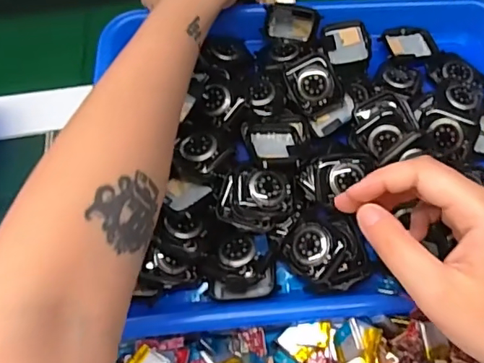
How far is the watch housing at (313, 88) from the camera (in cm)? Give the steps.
Edge pixels: (288, 97), (334, 71)
Real size ≈ 3.9 cm
Apparent size = √((334 - 288)² + (97 - 71)²) = 53 px
Focal length ≈ 510 px
Distance from the camera = focal length × real size / apparent size = 510 × 3.9 / 53 = 37.5 cm
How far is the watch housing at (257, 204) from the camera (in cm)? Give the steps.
Edge pixels: (216, 203), (298, 203)
Real size ≈ 5.3 cm
Apparent size = 298 - 216 = 82 px
Distance from the camera = focal length × real size / apparent size = 510 × 5.3 / 82 = 33.0 cm
